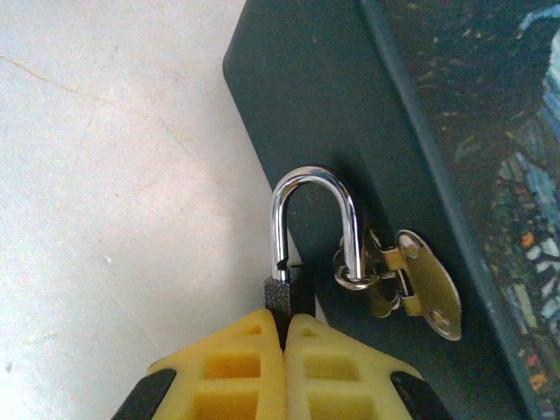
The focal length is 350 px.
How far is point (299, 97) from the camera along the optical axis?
0.283 feet

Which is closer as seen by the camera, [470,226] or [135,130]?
[470,226]

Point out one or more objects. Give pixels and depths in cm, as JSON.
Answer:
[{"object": "silver shackle", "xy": [312, 179], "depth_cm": 8.4}, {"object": "brass hasp", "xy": [411, 284], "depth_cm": 7.6}, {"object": "padlock", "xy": [284, 293], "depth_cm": 9.3}]

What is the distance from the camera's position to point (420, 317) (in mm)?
79

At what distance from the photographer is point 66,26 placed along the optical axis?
107mm

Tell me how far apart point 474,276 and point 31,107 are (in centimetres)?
12.4

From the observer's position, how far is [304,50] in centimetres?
7.7

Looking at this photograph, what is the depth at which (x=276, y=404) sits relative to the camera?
5.5 cm

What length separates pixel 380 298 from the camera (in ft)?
0.290

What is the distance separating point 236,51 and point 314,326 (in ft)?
0.274

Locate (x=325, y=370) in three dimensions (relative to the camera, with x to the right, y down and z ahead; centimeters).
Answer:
(1.0, 3.4, 7.3)

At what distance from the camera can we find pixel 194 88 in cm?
11.9

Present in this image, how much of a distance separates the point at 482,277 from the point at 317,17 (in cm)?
5.9

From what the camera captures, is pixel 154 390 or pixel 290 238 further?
pixel 290 238

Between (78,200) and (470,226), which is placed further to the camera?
(78,200)

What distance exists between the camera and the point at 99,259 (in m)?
0.103

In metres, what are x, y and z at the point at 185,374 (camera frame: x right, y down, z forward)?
(-0.017, 0.030, 0.063)

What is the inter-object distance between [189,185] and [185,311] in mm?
41
